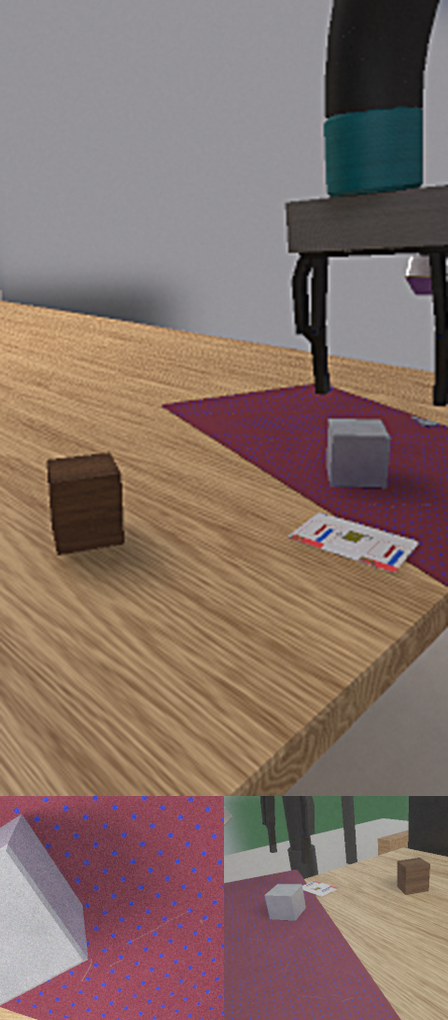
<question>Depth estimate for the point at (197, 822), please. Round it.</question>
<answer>18cm</answer>
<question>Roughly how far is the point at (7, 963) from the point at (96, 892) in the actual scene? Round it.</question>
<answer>6cm</answer>
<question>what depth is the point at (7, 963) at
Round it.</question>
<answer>14cm</answer>
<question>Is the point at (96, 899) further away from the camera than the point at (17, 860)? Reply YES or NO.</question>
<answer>YES</answer>
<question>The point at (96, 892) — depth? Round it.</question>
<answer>19cm</answer>
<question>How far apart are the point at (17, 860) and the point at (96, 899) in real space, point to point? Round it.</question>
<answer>7cm</answer>
